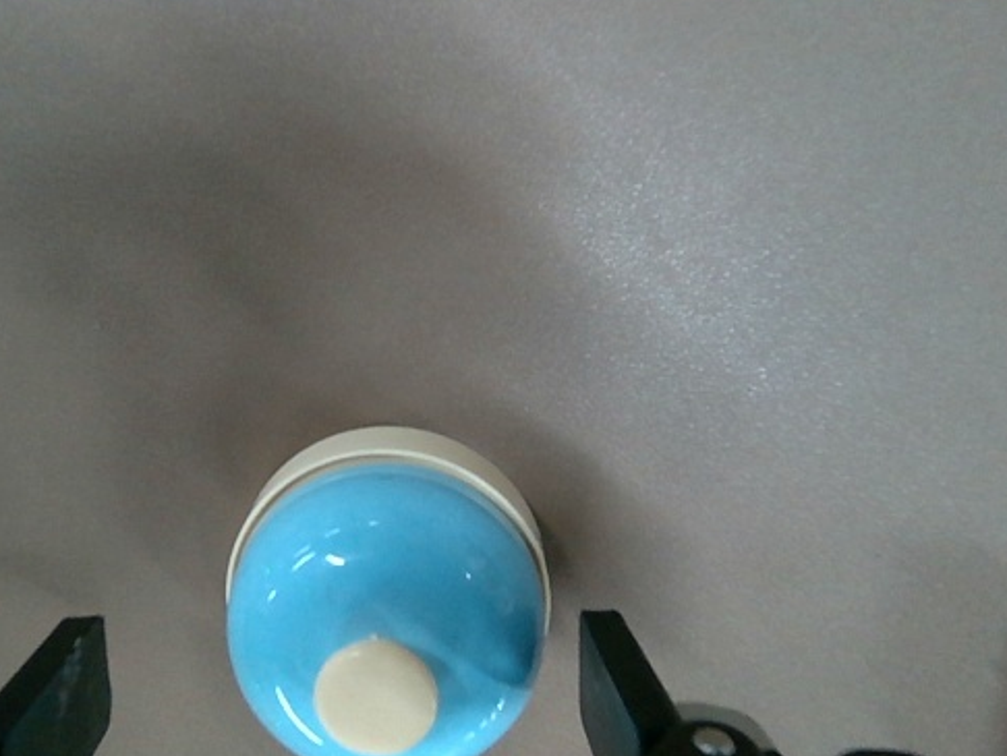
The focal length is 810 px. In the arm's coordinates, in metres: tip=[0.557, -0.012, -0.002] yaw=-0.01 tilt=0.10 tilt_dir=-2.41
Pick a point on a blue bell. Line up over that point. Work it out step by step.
Blue bell: at (388, 641)
Spot straight below the gripper: (343, 628)
Gap right in the picture: about 0.012 m
Gap up in the picture: about 0.018 m
Picture right, in the arm's axes = (cos(yaw), sin(yaw)) = (cos(-0.01), sin(-0.01)) = (1.000, -0.010)
Picture up, in the arm's axes = (-sin(yaw), cos(yaw)) = (0.010, 1.000)
Move = gap right * picture right + gap up * picture up = 0.012 * (1.000, -0.010) + 0.018 * (0.010, 1.000) = (0.012, 0.018) m
Target = tip + move = (0.557, -0.012) + (0.012, 0.018) = (0.569, 0.006) m
Length of the move = sqrt(0.012^2 + 0.018^2) = 0.022 m
Lined up to begin with (within 0.02 m)? 0.022 >= 0.02, so no
